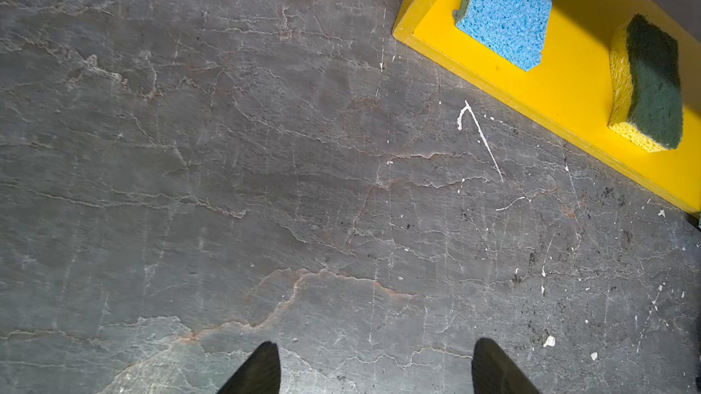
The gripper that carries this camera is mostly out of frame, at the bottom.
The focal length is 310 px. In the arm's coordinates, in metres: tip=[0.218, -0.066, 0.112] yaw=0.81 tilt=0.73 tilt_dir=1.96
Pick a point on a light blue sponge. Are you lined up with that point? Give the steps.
Light blue sponge: at (504, 10)
Where the gripper would land if lowered straight down: (316, 307)
Error right in the image: about 0.137 m
Error up in the image: about 0.209 m
Image right, in the arm's axes = (cos(yaw), sin(yaw)) = (cos(0.81), sin(0.81)) = (0.689, 0.724)
Image up, in the arm's axes = (-sin(yaw), cos(yaw)) = (-0.724, 0.689)
Move = error right * image right + error up * image up = 0.137 * (0.689, 0.724) + 0.209 * (-0.724, 0.689) = (-0.057, 0.243) m
Goal = tip + move = (0.218, -0.066) + (-0.057, 0.243) = (0.161, 0.177) m
Length of the move = sqrt((-0.057)^2 + 0.243^2) = 0.250 m
Lined up (within 0.02 m)? 0.250 >= 0.02, so no
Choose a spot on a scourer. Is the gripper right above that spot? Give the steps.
Scourer: at (644, 70)
Where the gripper would land if lowered straight down: (316, 307)
Error right in the image: about 0.290 m
Error up in the image: about 0.185 m
Image right, in the arm's axes = (cos(yaw), sin(yaw)) = (cos(0.81), sin(0.81)) = (0.689, 0.724)
Image up, in the arm's axes = (-sin(yaw), cos(yaw)) = (-0.724, 0.689)
Move = error right * image right + error up * image up = 0.290 * (0.689, 0.724) + 0.185 * (-0.724, 0.689) = (0.066, 0.337) m
Goal = tip + move = (0.218, -0.066) + (0.066, 0.337) = (0.284, 0.271) m
Length of the move = sqrt(0.066^2 + 0.337^2) = 0.343 m
Lined up (within 0.02 m)? 0.343 >= 0.02, so no
